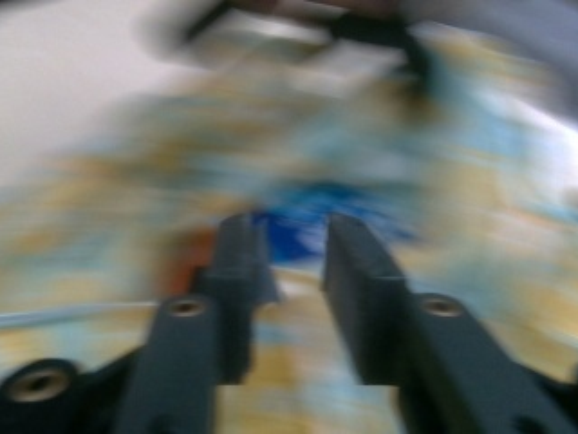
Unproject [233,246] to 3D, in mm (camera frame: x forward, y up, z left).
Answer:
(85, -6, 12)

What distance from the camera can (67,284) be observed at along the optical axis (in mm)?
235

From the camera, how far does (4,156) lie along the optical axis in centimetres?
28.6

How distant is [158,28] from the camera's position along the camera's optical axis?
1.335 ft

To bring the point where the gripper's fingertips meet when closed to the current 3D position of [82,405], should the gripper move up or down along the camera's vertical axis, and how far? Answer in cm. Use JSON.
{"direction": "down", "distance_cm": 2.1}

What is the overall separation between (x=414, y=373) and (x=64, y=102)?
1.190 ft

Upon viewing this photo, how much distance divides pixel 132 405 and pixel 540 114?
1.490 feet

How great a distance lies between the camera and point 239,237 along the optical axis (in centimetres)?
8.9

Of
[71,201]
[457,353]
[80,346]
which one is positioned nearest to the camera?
[457,353]

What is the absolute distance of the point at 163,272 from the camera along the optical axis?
247mm

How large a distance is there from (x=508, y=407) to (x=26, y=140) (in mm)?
356

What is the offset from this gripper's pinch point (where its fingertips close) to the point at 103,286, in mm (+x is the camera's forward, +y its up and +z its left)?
(125, -38, 115)

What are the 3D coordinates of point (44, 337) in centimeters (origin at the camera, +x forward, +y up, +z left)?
(21.6, -7.0, 14.3)

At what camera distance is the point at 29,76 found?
34.1cm

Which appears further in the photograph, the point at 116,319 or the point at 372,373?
the point at 116,319

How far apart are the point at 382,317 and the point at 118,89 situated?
0.348 m

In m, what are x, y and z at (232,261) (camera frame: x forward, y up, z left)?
(0.078, -0.009, 0.011)

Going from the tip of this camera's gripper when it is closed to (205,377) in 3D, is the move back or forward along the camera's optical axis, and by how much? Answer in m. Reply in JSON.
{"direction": "back", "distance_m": 0.061}

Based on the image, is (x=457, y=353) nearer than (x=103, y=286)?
Yes

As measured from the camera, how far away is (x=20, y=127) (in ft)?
1.001

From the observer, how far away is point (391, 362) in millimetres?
78

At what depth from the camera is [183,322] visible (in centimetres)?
6.2

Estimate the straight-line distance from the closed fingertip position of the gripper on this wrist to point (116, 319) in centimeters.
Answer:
16.3

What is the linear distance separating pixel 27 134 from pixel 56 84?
0.221 ft

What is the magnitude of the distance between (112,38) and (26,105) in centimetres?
12.0

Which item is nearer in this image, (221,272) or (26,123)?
(221,272)

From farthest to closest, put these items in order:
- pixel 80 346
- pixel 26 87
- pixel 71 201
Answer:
pixel 26 87 → pixel 71 201 → pixel 80 346
